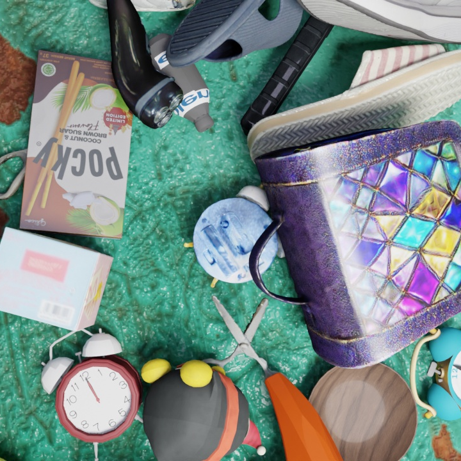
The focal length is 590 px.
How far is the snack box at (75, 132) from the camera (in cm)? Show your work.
Edges: (86, 57), (69, 233)
Actual size ≈ 18.7 cm
Apparent size = √((86 − 69)² + (233 − 57)²) = 177 px
Distance = focal length × actual size ÷ apparent size = 590 × 18.7 ÷ 177 = 62.3 cm
